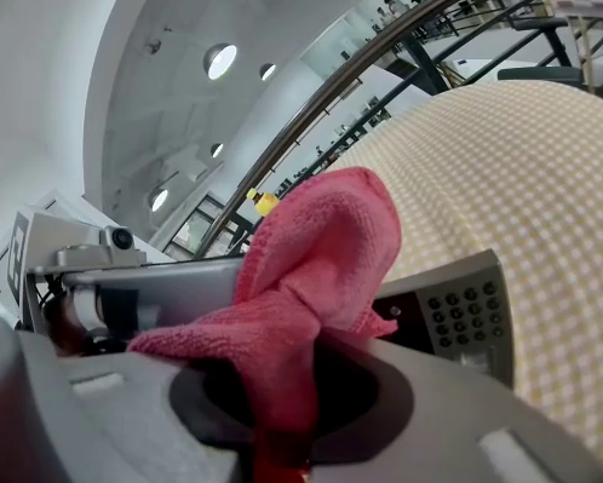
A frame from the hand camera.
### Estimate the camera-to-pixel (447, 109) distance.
~14.8 in

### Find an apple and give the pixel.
not in this picture

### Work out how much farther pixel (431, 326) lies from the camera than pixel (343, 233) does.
~3.0 in

